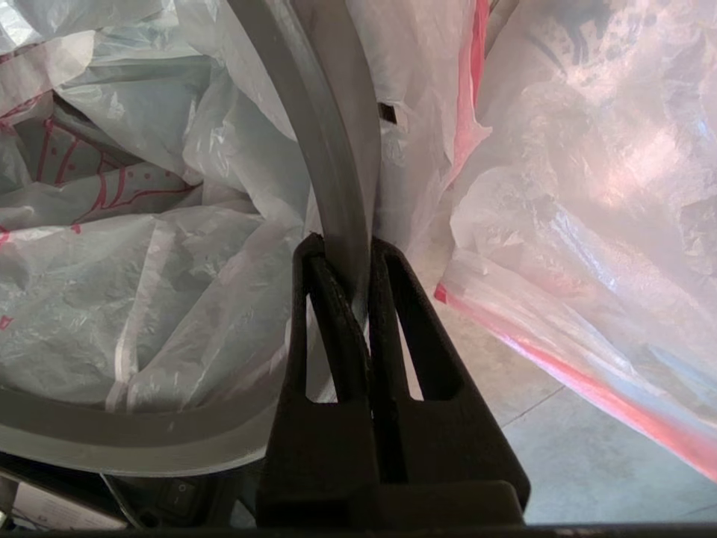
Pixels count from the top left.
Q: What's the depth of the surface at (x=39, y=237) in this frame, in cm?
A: around 19.9 centimetres
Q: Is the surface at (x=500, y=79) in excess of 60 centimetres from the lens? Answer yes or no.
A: no
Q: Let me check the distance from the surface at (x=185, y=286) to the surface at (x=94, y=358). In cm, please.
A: around 5.1 centimetres
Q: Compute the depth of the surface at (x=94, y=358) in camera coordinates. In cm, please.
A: around 20.3 centimetres
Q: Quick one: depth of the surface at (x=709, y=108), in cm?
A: around 23.8 centimetres
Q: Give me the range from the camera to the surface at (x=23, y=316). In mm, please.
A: around 199 millimetres
